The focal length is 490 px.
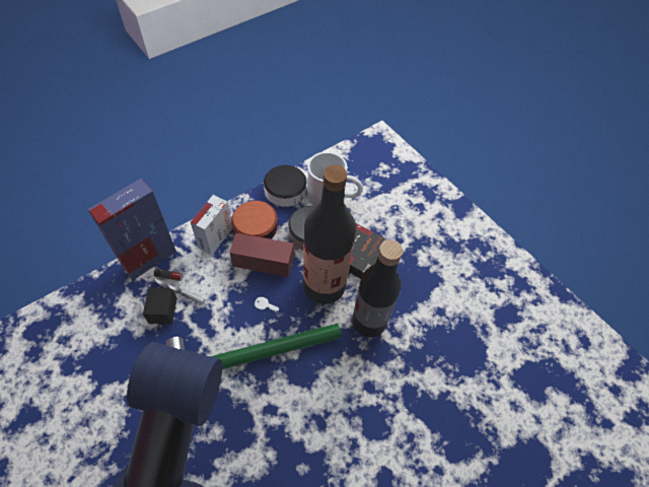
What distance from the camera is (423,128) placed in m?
2.045

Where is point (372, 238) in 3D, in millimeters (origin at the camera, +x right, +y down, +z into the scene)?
(87, -8, 893)

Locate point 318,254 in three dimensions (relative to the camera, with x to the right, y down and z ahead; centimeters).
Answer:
(-0.9, 1.6, 71.3)

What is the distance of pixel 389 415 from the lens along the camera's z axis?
75.2 centimetres

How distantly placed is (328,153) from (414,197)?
199 mm

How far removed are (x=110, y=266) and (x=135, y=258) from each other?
3.37 inches

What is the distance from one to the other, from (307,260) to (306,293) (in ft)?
0.377

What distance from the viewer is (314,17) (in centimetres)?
243.7

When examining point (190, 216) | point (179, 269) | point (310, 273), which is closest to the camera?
point (310, 273)

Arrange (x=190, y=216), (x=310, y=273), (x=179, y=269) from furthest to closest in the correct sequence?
(x=190, y=216) → (x=179, y=269) → (x=310, y=273)

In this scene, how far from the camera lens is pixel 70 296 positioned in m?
0.831

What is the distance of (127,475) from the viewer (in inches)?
18.82

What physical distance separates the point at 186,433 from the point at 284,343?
1.010ft

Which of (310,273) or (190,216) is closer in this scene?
(310,273)

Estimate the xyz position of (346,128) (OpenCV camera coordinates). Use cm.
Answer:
(9.0, -47.9, 202.7)

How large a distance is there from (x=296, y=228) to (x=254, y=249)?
92 millimetres

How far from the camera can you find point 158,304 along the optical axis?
0.789 metres

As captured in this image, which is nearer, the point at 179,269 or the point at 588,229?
the point at 179,269

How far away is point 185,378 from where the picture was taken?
463mm

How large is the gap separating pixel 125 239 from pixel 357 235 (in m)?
0.401

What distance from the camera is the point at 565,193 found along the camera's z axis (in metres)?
1.889

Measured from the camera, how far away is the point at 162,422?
0.467 m
